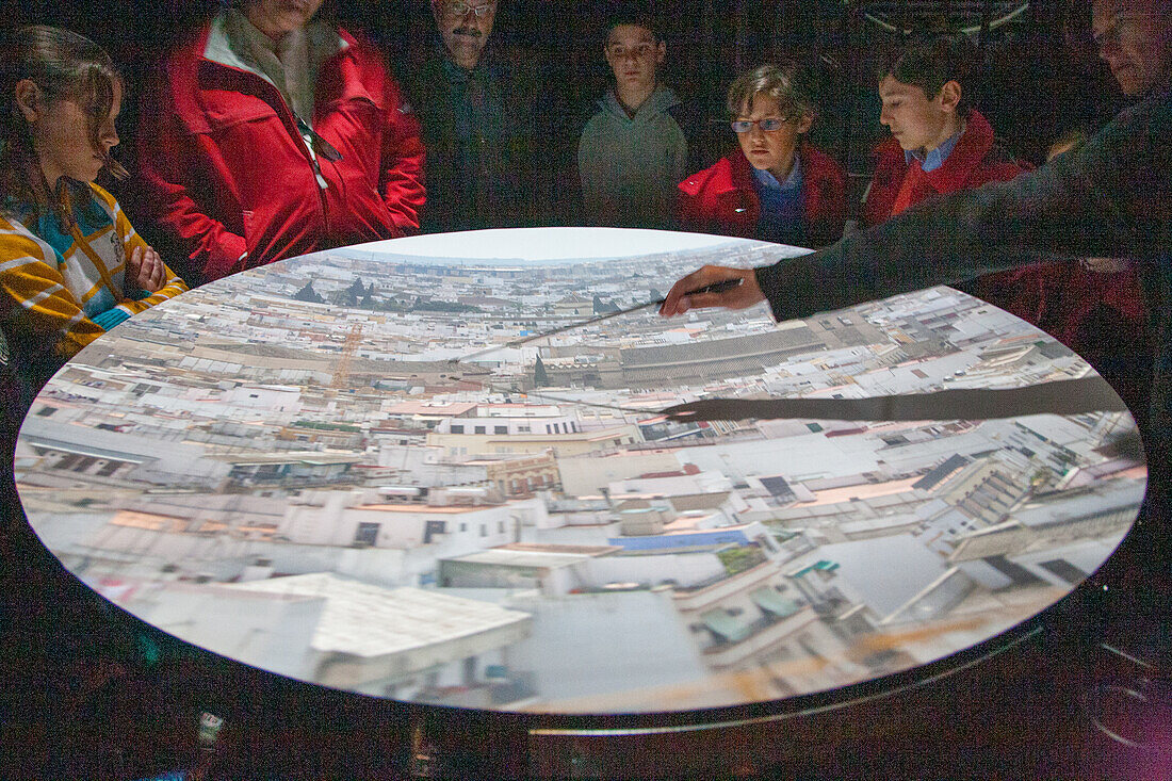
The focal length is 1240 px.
[request] Next: overall length of the circular projection table. Reply in plain English.
[reply] close to 178 cm
[request] What's the range from the camera to the circular projection table? Reply in plain English.
[reply] Somewhere near 206 cm.
